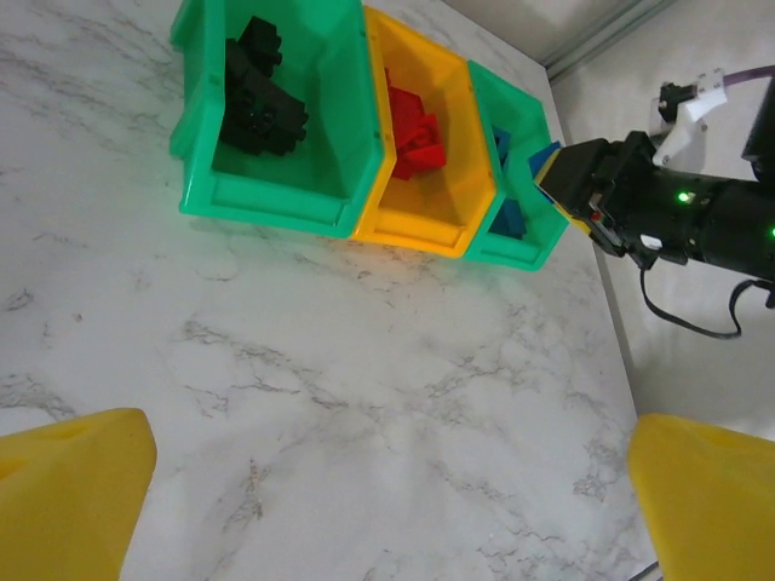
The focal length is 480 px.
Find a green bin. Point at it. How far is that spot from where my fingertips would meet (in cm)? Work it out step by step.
Where the fingertips would meet: at (390, 436), depth ≈ 9.5 cm
Green bin: at (251, 188), depth ≈ 29.2 cm
Forward = object depth − fingertip depth = 29.2 − 9.5 = 19.7 cm
Right of the fingertips ≈ -8.4 cm
Down from the fingertips ≈ -9.1 cm
Distance = √(forward² + right² + down²) = √(19.7² + (-8.4)² + (-9.1)²) = 23.3 cm
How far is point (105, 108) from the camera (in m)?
0.29
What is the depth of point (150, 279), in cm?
28.1
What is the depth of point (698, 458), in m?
0.08
